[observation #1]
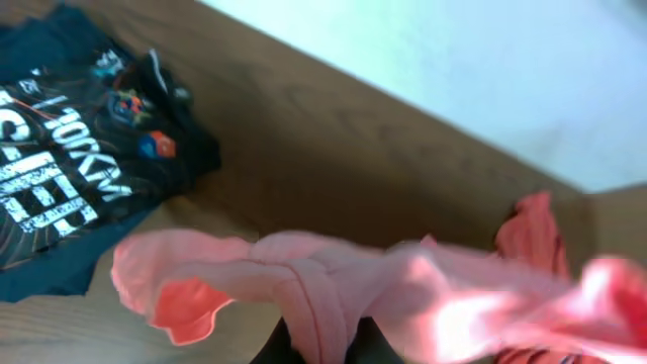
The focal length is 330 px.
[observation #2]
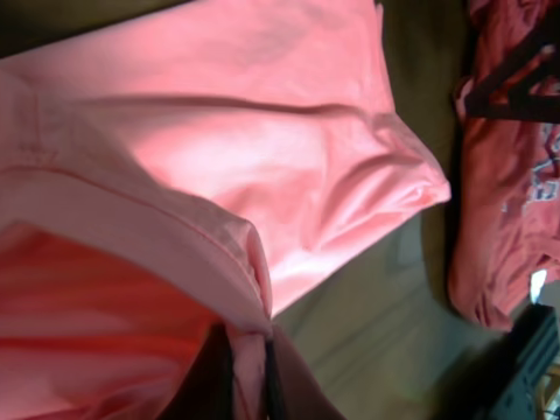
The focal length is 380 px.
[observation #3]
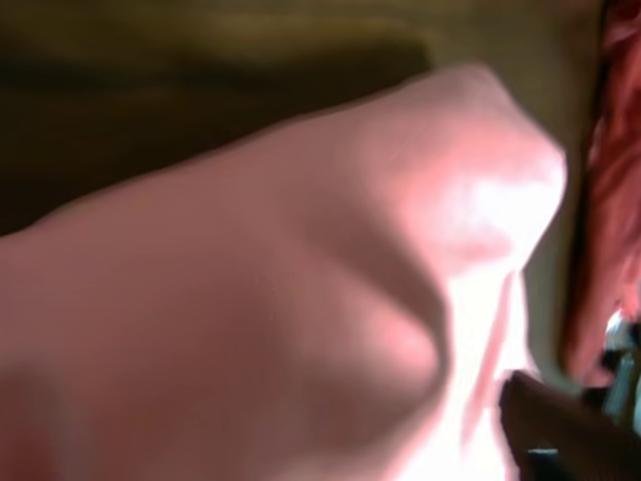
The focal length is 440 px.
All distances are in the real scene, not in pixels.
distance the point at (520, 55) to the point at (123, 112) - 241 mm
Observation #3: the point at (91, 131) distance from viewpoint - 89 mm
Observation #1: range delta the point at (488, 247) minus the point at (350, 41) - 124 mm
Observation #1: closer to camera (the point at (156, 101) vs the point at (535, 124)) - the point at (156, 101)
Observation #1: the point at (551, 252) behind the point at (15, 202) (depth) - 525 mm
